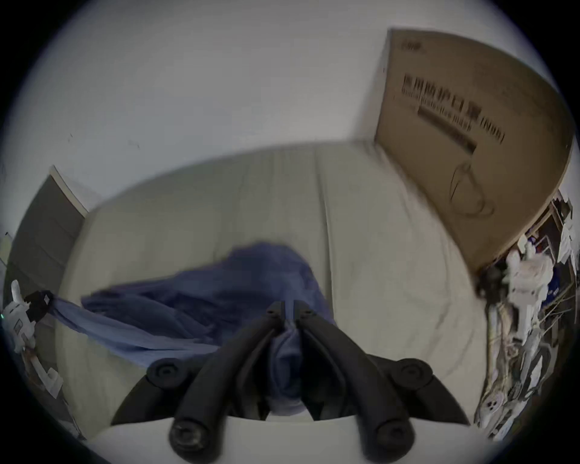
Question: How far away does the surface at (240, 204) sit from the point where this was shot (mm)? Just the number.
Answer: 370

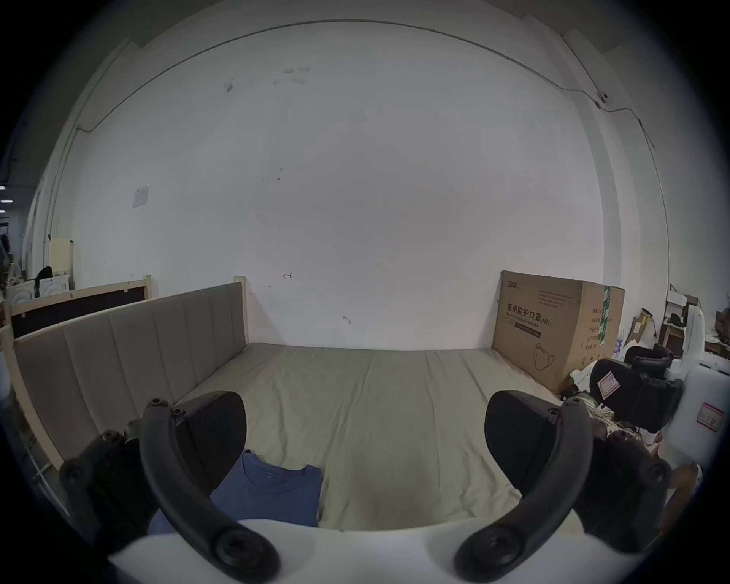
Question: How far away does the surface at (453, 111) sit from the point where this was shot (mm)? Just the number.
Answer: 992

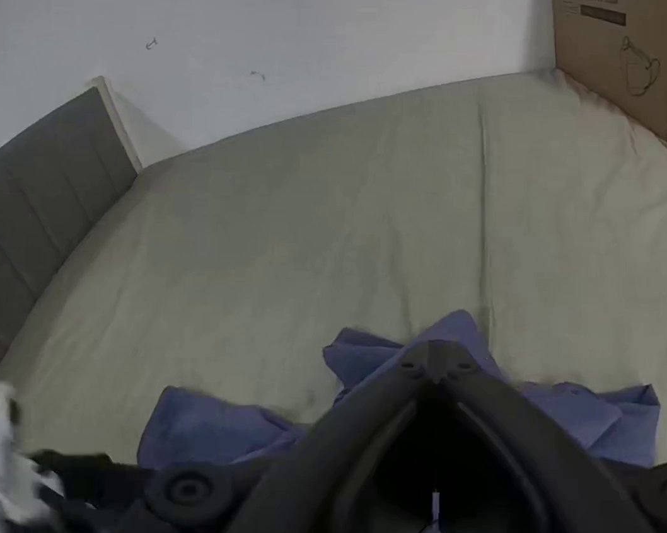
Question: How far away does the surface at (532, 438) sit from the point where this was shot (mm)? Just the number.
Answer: 61

